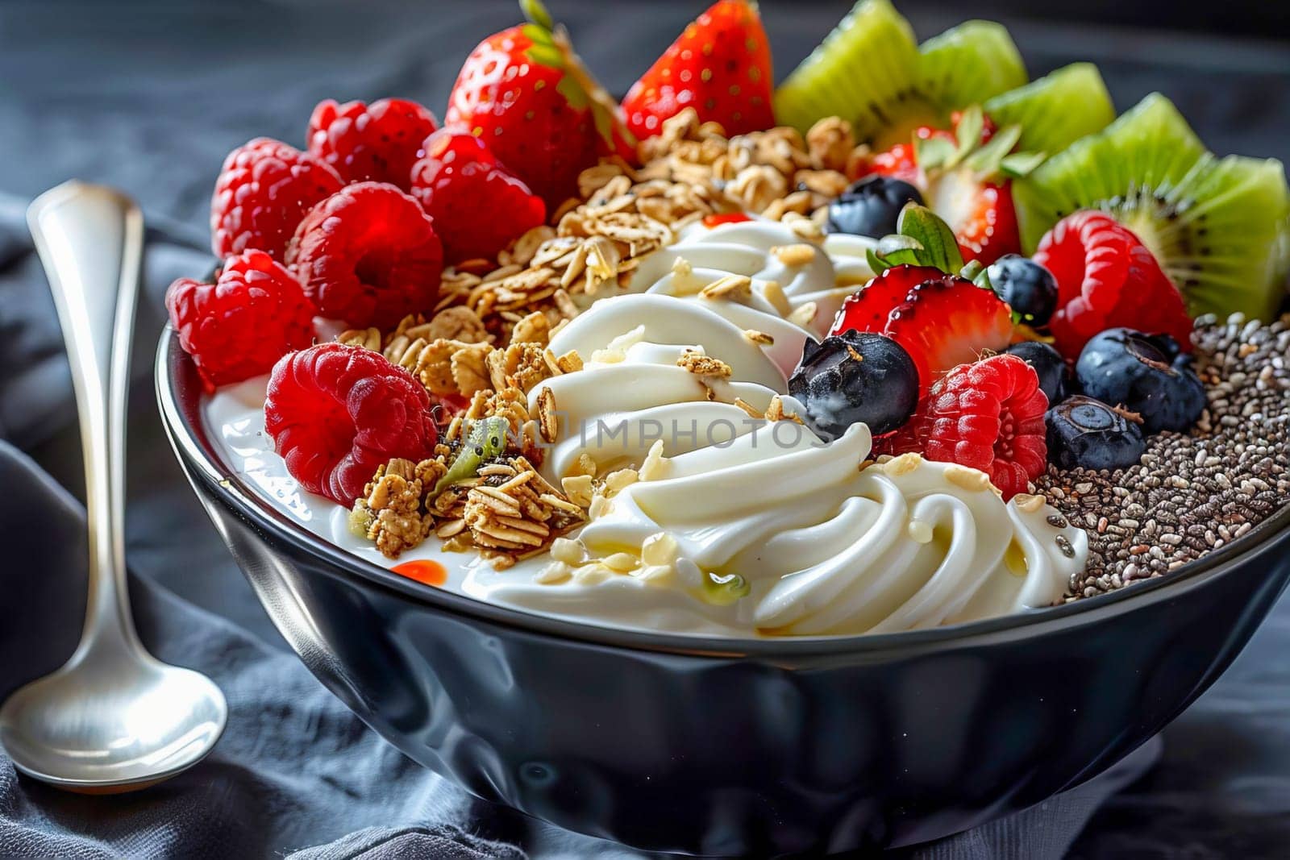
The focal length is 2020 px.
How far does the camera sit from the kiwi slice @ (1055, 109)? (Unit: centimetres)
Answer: About 35.9 centimetres
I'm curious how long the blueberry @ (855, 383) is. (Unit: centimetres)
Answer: About 1.7 centimetres
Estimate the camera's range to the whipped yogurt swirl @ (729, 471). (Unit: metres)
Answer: About 0.251 metres
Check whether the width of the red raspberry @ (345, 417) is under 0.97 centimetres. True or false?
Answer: False
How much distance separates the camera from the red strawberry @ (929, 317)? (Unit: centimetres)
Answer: About 27.3 centimetres
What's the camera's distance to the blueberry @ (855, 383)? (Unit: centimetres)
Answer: About 25.8 centimetres
